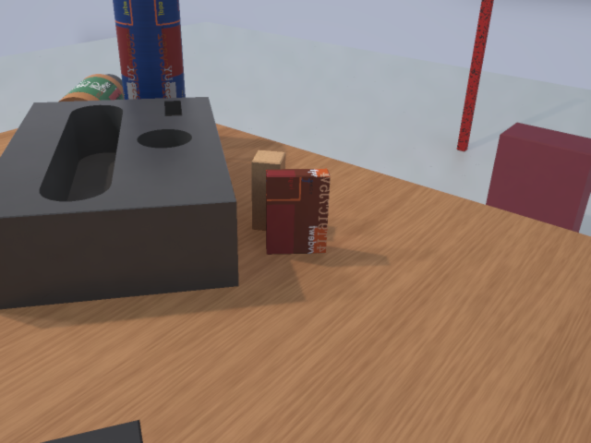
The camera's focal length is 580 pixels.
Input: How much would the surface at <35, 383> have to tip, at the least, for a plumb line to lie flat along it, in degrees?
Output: 90
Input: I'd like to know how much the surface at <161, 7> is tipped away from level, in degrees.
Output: 90
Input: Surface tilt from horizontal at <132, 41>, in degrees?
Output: 90
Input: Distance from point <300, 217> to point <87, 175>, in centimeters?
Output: 17.5
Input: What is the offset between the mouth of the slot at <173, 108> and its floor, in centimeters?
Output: 1.1
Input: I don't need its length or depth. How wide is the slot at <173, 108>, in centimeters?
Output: 1.3
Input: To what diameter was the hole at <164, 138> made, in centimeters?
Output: 3.6
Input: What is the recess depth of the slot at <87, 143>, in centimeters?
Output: 3.9
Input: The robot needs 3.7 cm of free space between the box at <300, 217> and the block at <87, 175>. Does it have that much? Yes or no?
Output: no
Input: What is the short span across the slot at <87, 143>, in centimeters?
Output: 3.8
